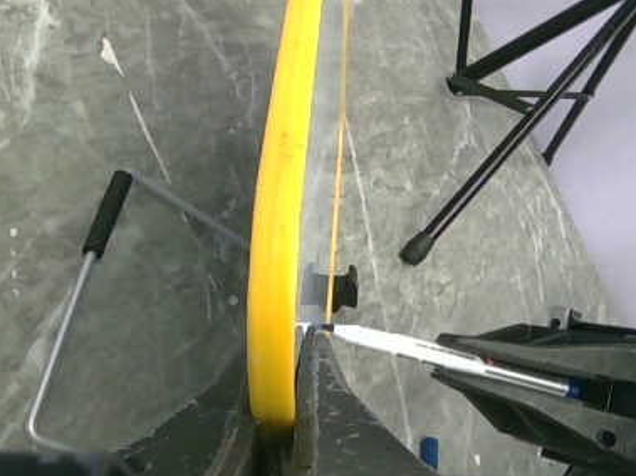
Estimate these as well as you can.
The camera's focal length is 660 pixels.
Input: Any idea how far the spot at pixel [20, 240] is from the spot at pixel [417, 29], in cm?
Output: 52.5 centimeters.
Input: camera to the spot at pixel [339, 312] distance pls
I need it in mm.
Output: 447 millimeters.
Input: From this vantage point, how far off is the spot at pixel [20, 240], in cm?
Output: 30.5 centimeters.
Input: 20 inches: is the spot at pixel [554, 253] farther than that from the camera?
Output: Yes.
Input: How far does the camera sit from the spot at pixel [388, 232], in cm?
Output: 52.6 centimeters.
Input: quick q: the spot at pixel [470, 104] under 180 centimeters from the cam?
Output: Yes.
